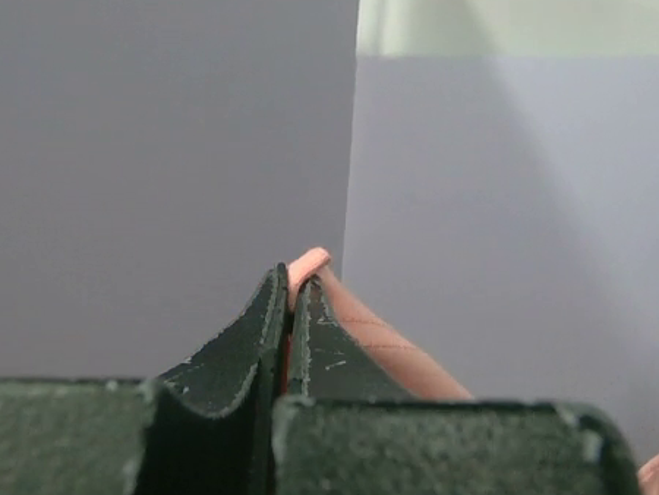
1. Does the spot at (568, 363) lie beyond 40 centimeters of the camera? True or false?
true
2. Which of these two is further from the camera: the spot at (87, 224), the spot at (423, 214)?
the spot at (423, 214)
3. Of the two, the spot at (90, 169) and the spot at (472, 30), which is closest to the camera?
the spot at (90, 169)
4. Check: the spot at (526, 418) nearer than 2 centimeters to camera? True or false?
false
